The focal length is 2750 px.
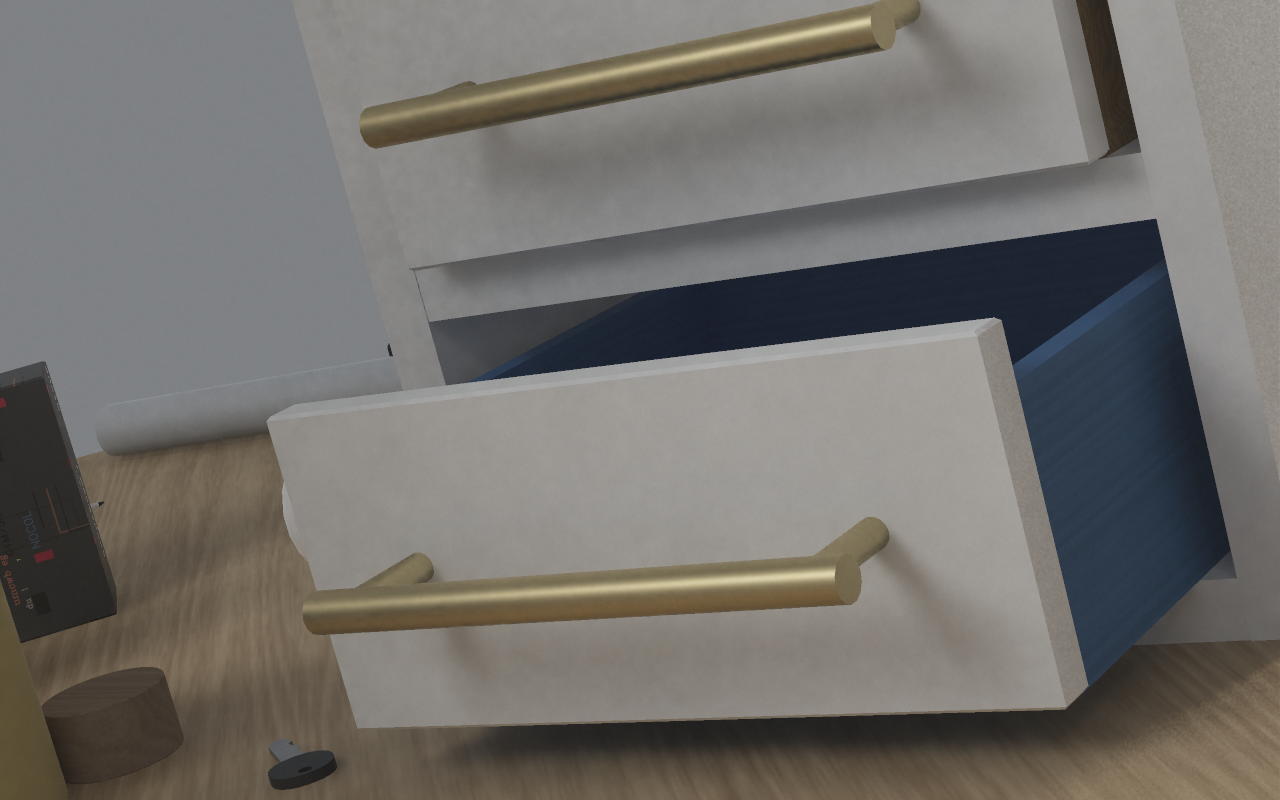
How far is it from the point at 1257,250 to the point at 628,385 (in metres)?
0.152

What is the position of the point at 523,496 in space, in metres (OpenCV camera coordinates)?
(-0.028, 0.023, 0.668)

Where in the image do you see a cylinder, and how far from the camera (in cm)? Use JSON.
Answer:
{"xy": [113, 725], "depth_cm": 79.8}

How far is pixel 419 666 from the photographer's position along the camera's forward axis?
2.312 feet

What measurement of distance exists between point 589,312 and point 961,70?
8.54 inches

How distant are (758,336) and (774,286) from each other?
0.059 feet

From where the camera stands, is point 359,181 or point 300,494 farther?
point 359,181

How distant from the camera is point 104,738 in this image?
798 millimetres

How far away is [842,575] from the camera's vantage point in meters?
0.585

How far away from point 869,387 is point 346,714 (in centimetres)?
25.8

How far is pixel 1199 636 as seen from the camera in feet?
2.211

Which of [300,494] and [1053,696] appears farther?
[300,494]

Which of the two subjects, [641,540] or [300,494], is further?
[300,494]

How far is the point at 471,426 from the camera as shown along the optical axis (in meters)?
0.670

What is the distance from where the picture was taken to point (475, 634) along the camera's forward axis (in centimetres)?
69.1

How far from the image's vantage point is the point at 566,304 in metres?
0.828

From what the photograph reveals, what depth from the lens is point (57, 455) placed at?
3.232 ft

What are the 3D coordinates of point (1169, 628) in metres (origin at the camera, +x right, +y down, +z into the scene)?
(0.130, 0.056, 0.678)
